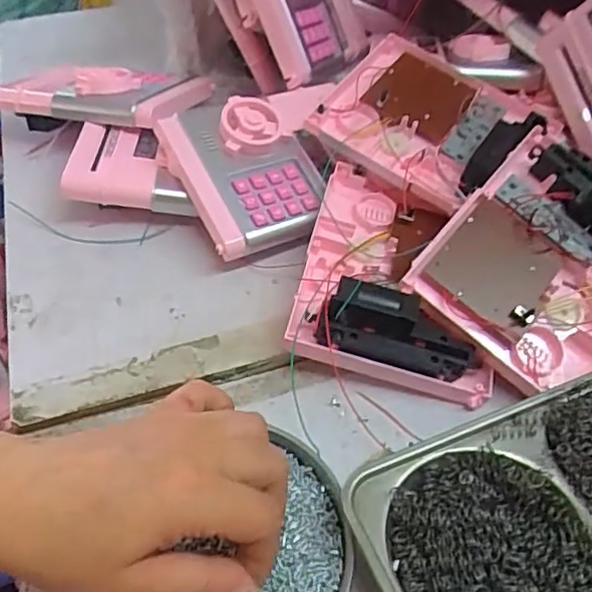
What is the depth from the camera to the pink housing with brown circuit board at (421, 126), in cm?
48.3
